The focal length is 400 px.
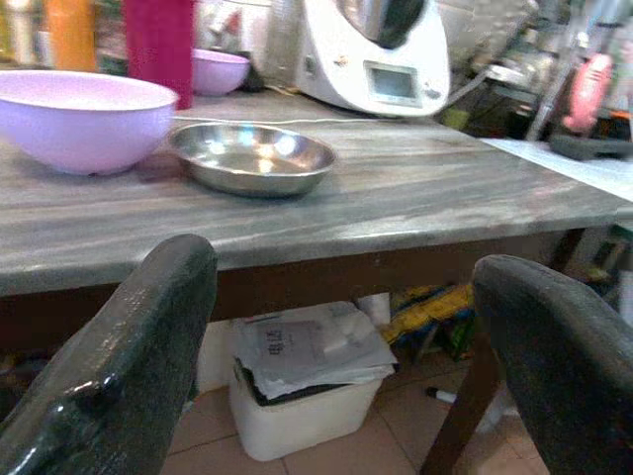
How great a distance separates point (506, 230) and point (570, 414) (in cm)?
35.1

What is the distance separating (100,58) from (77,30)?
0.11 metres

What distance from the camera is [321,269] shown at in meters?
0.33

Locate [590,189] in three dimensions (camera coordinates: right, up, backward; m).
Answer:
(0.368, 0.064, -0.536)

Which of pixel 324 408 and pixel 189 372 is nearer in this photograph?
pixel 189 372

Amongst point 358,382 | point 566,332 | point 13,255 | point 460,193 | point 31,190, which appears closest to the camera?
point 566,332

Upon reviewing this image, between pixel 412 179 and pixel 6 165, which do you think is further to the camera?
pixel 412 179

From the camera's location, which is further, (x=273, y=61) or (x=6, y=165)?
(x=273, y=61)

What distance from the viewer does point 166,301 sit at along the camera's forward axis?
0.07m

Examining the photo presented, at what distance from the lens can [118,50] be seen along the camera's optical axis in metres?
0.61

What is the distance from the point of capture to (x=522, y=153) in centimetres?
72.3

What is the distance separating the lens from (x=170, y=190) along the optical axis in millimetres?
321

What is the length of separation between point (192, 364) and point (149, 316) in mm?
25

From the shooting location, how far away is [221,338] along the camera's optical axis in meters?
0.88

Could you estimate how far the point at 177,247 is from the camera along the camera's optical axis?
8.6cm

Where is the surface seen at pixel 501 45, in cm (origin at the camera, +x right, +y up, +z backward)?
(41.7, 43.8, -90.5)

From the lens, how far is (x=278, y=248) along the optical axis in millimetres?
278

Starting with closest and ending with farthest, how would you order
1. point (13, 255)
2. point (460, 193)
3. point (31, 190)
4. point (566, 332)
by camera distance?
point (566, 332) → point (13, 255) → point (31, 190) → point (460, 193)

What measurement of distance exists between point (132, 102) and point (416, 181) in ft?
0.98

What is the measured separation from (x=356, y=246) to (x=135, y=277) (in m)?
0.24

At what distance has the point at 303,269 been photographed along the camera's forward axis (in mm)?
320

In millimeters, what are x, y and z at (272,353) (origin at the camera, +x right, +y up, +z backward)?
(-93, -231, -787)

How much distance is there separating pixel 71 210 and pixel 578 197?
54.0 centimetres
